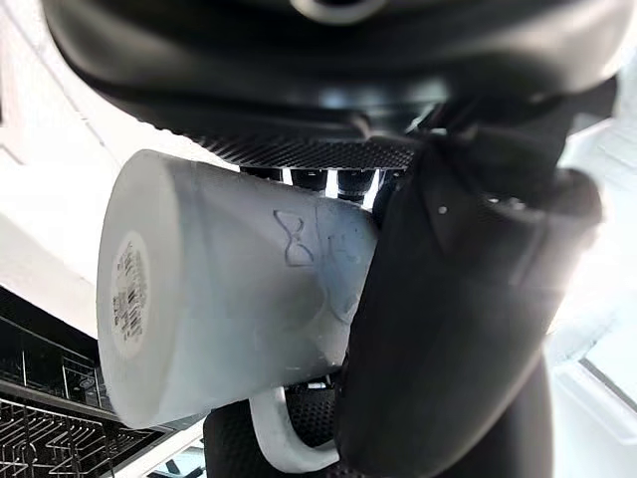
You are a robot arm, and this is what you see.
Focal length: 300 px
<question>How much distance separates the camera from the spot at pixel (137, 398)? Answer in inches. Reply in plain English.</question>
<answer>Measured from the camera, the spot at pixel (137, 398) is 2.6 inches away.</answer>
<question>Let me know the depth of the spot at pixel (446, 359). Answer in inches. Reply in plain English.</question>
<answer>The range from the camera to the spot at pixel (446, 359) is 2.2 inches.</answer>
<question>Less than 6 inches between the lens and the spot at pixel (124, 403)? Return a boolean.</question>
<answer>True</answer>
<question>distance from camera to the spot at pixel (268, 415)? Answer in inches. Reply in plain English.</question>
<answer>The depth of the spot at pixel (268, 415) is 2.9 inches.</answer>
<question>Could you check if the spot at pixel (375, 325) is closer to the camera than 4.5 inches? Return a boolean.</question>
<answer>True</answer>
<question>In this image, is the spot at pixel (266, 260) over 7 inches away from the camera? Return a boolean.</question>
<answer>False</answer>
<question>camera to the spot at pixel (190, 128) distance pls
Answer in inches. Reply in plain English.</question>
<answer>The camera is separated from the spot at pixel (190, 128) by 2.4 inches.</answer>
<question>Estimate the distance that separates the spot at pixel (446, 359) and the spot at pixel (124, 403). Answer in inches. Reply in plain English.</question>
<answer>The direct distance between the spot at pixel (446, 359) and the spot at pixel (124, 403) works out to 2.9 inches.</answer>
